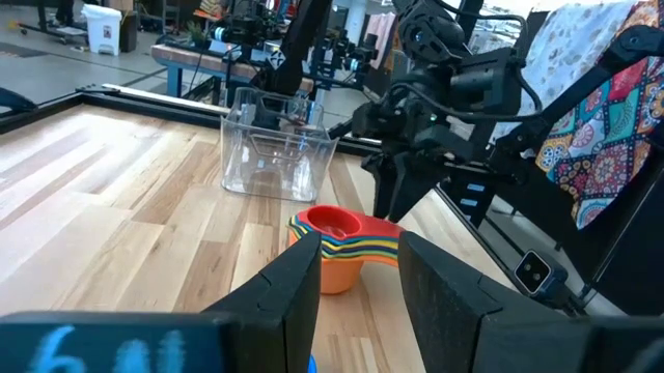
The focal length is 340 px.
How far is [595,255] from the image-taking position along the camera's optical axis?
2222 millimetres

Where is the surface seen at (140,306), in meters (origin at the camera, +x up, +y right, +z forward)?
(-0.099, -0.165, 0.283)

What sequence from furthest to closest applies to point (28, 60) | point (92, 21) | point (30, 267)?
1. point (92, 21)
2. point (28, 60)
3. point (30, 267)

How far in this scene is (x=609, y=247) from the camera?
82.21 inches

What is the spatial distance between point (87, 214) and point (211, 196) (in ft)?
0.473

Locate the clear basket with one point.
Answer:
(276, 150)

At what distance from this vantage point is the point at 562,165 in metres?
2.549

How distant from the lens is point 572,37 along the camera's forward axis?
215.8 centimetres

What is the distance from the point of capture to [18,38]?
4463mm

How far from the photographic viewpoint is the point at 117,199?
41.0cm

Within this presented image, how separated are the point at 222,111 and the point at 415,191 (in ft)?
1.908

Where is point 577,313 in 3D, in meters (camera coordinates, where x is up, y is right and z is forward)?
(-0.141, 0.277, 0.378)

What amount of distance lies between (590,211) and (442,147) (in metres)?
2.411

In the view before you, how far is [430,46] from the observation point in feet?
1.317

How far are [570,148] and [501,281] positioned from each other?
2578 mm

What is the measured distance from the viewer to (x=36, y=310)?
25.7cm

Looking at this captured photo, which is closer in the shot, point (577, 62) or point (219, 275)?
point (219, 275)

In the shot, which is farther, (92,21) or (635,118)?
(92,21)
